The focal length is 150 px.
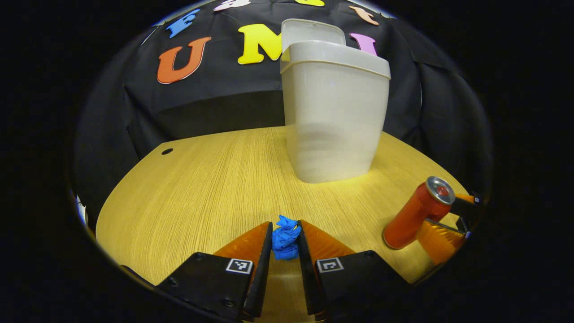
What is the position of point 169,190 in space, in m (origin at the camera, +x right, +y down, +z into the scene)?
(-0.252, 0.060, 0.233)

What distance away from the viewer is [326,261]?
6.7cm

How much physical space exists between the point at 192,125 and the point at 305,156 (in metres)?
0.538

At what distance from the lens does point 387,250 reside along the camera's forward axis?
123 mm

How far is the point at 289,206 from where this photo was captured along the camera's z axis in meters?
0.213

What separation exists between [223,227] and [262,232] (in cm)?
8.6

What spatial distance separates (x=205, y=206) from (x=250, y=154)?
0.199 m

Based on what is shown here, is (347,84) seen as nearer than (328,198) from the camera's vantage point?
Yes

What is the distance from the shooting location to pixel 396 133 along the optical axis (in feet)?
1.963

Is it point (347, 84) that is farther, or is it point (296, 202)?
point (296, 202)

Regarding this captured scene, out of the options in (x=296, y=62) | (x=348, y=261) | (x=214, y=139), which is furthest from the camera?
(x=214, y=139)

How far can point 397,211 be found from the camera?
0.586 feet

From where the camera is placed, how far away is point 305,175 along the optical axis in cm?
25.6

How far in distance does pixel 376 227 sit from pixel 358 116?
0.628 feet

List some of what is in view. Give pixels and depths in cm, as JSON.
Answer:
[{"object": "wrinkled blue crumpled paper", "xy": [285, 237], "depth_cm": 11.9}, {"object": "smooth white bin", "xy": [333, 121], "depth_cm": 19.3}]

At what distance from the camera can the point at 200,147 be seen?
42.6 cm

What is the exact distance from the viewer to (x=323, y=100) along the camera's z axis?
0.172 m

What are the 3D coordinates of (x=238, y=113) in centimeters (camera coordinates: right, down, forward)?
(-18.4, -24.0, 51.2)
